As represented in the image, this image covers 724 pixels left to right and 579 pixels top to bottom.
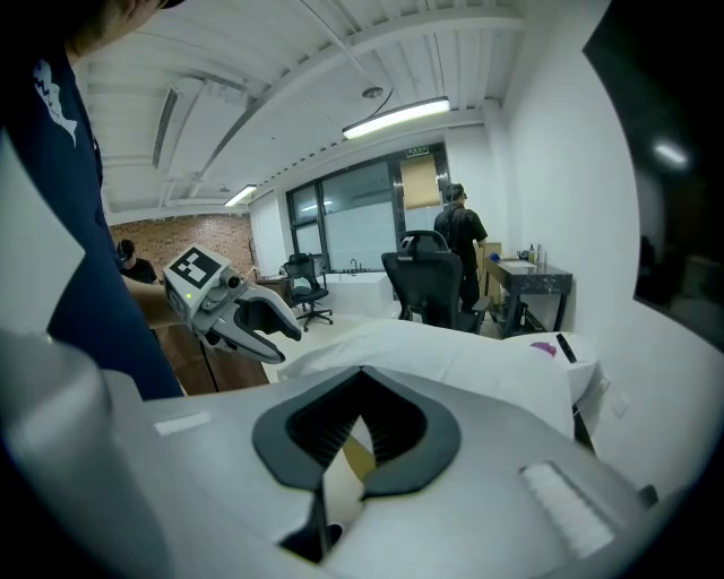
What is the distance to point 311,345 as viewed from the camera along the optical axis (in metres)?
1.997

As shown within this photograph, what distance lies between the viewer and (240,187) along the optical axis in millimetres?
3144

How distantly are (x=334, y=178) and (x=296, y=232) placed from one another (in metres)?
1.560

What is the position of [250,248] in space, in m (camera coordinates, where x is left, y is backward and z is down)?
(3.072, -4.125, -0.984)

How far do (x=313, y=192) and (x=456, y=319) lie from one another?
12.130 ft

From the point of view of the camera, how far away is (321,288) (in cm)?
265.2

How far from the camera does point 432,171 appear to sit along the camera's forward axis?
233.1 cm

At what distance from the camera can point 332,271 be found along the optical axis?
372.2 centimetres

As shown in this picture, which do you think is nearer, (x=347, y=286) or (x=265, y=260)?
(x=347, y=286)

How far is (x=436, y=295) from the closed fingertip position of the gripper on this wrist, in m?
0.900

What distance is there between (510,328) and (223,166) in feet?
14.385

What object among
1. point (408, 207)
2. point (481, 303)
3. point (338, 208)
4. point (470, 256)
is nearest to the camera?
point (481, 303)

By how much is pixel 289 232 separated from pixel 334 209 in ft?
4.363

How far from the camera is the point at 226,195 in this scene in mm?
3144

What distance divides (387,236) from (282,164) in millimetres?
2515

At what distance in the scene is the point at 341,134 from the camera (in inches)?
84.80

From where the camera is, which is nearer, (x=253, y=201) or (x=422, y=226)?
(x=422, y=226)

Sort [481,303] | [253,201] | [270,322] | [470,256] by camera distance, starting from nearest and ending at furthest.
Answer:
[270,322]
[481,303]
[470,256]
[253,201]

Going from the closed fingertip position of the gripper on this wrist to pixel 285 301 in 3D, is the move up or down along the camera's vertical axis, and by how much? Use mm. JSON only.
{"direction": "down", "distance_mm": 227}

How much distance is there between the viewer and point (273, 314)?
23.6 centimetres

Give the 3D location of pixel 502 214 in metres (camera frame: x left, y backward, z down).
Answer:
(-1.737, -1.696, -0.873)

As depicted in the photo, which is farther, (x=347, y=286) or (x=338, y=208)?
(x=338, y=208)

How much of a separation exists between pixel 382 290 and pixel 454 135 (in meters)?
2.558

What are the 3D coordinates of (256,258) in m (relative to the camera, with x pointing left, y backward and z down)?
(2.956, -4.252, -0.716)

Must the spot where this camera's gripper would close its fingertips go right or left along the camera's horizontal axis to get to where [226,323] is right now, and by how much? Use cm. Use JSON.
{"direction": "left", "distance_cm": 16.6}

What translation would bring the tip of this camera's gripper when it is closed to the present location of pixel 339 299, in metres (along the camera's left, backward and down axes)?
(0.372, -2.640, 0.187)

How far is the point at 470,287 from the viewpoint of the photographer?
137.8 cm
